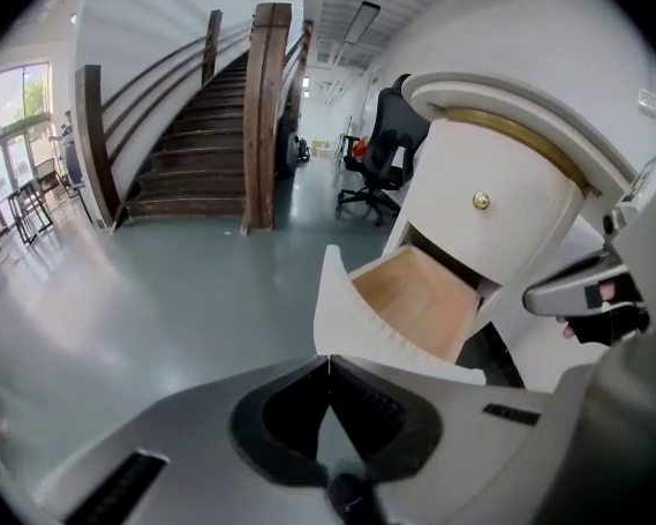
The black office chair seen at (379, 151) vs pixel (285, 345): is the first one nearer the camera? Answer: no
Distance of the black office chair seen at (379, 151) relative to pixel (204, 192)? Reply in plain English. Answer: About 139.5 centimetres, straight-line.
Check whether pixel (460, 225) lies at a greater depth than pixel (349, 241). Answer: no
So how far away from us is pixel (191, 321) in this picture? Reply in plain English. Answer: 55.4 centimetres from the camera.
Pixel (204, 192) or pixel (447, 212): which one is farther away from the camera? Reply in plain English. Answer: Pixel (204, 192), it's more distant.
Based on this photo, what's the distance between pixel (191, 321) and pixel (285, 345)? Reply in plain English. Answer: Close to 38.8 centimetres.
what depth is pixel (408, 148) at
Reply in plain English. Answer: Looks like 118.5 centimetres.
